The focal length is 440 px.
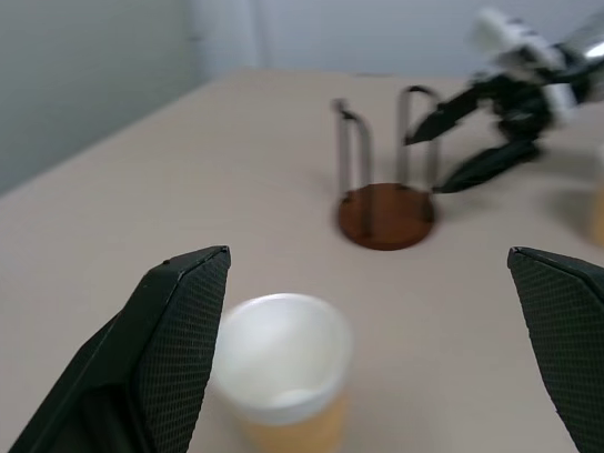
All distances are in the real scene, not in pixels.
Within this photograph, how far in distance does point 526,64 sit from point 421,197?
15.1 cm

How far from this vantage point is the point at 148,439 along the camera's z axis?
64 millimetres

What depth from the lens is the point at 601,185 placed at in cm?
34.3

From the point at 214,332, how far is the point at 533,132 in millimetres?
359

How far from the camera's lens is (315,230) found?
1.411 feet

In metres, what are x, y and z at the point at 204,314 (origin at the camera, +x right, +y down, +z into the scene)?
(-0.019, 0.017, 0.086)

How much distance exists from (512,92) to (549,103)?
32 millimetres

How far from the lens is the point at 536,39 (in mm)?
342

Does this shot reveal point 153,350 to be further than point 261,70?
No

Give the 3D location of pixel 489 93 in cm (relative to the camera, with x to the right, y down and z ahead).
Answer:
(16.7, -11.9, 38.0)

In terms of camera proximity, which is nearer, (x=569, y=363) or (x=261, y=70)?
(x=569, y=363)

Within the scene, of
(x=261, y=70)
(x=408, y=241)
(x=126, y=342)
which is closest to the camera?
(x=126, y=342)

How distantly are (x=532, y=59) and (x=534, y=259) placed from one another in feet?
1.05

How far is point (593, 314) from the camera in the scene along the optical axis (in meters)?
0.07

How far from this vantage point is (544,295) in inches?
3.35

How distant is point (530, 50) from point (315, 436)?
32.8cm

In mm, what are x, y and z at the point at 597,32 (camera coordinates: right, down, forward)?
(242, -159, 342)

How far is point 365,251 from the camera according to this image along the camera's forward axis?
0.40 m

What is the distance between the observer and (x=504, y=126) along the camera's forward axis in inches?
14.66

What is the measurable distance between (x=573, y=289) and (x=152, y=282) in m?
0.07

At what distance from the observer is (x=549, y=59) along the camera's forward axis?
33.9 centimetres

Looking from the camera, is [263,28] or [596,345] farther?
[263,28]

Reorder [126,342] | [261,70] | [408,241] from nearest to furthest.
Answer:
[126,342], [408,241], [261,70]
